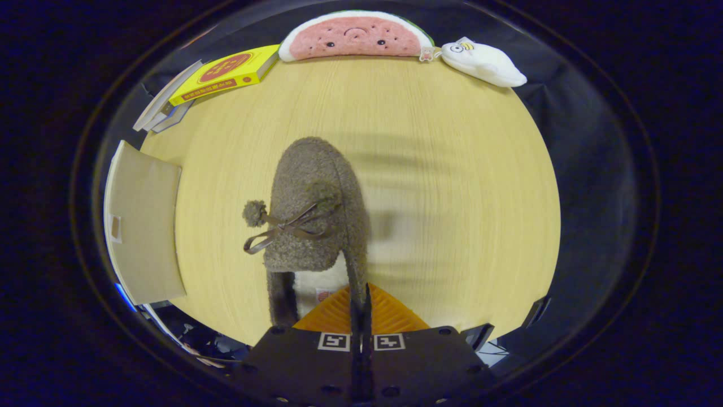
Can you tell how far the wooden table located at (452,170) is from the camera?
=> Around 210 mm.
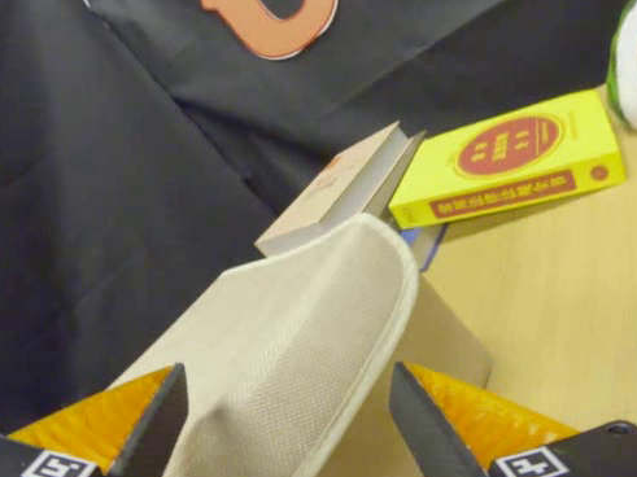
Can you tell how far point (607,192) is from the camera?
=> Around 334 mm.
